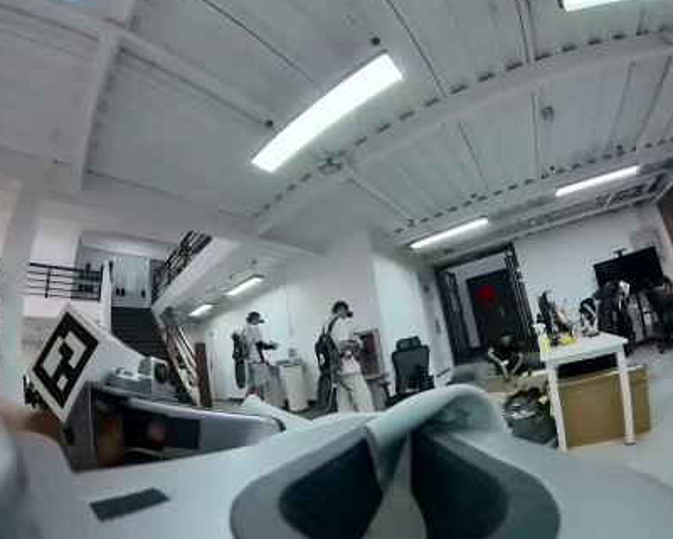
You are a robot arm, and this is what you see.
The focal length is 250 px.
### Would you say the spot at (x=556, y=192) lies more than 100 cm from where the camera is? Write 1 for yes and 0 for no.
1

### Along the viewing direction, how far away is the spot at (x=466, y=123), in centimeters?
214 cm

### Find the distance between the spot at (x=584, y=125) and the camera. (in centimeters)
185 cm

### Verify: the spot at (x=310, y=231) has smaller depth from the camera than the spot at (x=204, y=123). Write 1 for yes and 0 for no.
0

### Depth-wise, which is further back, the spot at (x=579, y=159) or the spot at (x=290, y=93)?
the spot at (x=579, y=159)

